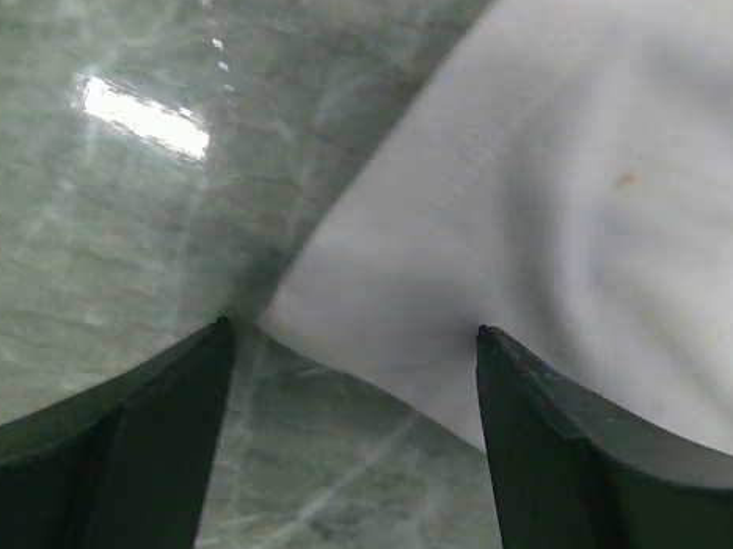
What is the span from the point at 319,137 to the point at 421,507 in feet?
0.36

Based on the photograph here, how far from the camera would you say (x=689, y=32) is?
0.12 meters

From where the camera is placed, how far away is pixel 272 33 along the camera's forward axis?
0.12 meters

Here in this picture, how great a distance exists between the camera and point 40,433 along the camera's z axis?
0.08 metres

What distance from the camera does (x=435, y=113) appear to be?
0.13 metres

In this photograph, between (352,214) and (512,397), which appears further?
(352,214)

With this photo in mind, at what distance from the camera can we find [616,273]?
5.74 inches

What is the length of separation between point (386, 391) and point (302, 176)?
0.06 m

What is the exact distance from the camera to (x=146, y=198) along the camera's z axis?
5.46 inches

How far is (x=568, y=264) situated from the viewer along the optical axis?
0.475ft

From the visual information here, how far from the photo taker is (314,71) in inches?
5.01

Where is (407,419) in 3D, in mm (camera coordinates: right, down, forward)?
(11, 38, 164)

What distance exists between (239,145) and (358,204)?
0.03m

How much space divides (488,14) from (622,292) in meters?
0.07

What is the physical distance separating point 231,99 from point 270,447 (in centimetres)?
9.2

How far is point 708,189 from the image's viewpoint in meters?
0.14

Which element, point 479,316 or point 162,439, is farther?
point 479,316

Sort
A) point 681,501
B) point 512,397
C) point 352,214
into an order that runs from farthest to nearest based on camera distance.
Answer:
point 352,214 > point 512,397 > point 681,501

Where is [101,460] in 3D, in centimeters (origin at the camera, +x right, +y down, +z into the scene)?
(-3.6, 2.5, 8.3)

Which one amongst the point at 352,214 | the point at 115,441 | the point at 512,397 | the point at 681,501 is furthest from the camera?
the point at 352,214

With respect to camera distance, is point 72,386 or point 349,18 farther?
point 72,386

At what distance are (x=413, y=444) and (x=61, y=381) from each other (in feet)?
0.31

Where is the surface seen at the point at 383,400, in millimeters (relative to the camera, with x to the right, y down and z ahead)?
(5, 33, 161)
